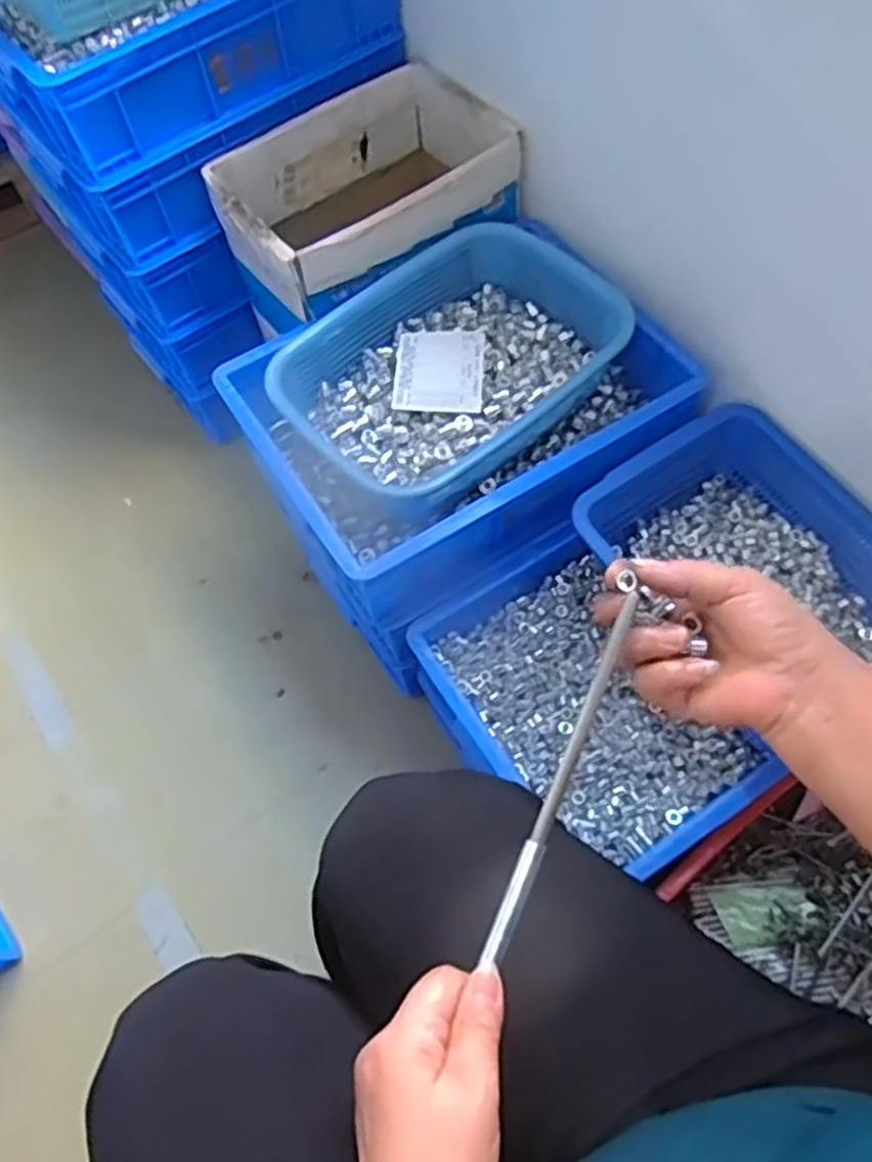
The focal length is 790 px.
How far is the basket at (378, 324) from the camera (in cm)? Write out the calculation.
Opposite edges: (323, 464), (583, 263)
Actual size: about 34.1 cm
Apparent size = sqrt((583 - 323)^2 + (464 - 263)^2) = 329 px
Distance = focal length * actual size / apparent size = 790 * 34.1 / 329 = 81.9 cm
